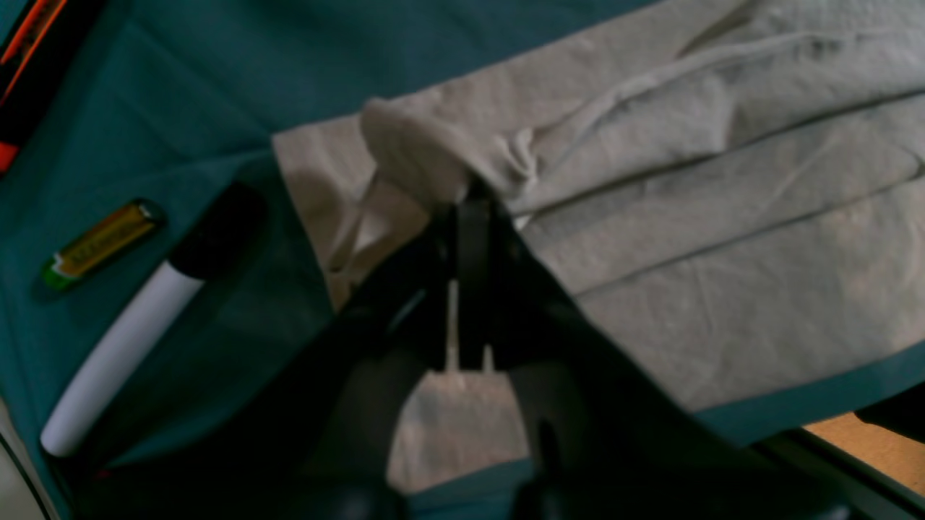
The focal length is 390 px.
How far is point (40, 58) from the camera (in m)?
0.148
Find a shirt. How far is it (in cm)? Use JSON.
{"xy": [723, 216], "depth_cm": 17.4}
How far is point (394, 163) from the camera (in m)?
0.124
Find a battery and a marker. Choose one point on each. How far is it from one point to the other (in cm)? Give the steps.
Battery: pixel (101, 241), depth ≈ 15.4 cm
Marker: pixel (123, 347), depth ≈ 15.9 cm
Gap across the image ≈ 4.3 cm
Depth gap = 15.9 - 15.4 = 0.5 cm
Straight-line distance = √(gap across the image² + depth gap²) = √(4.3² + 0.5²) = 4.3 cm
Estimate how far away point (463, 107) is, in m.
0.166
